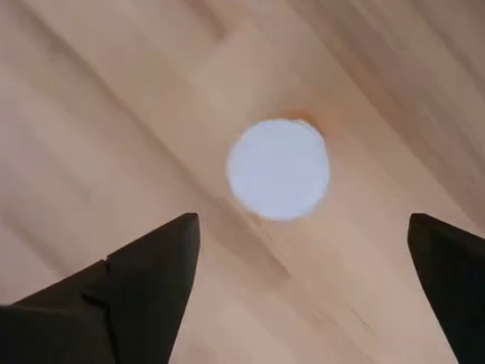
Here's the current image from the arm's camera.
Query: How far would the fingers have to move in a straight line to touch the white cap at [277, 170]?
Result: 0.049 meters
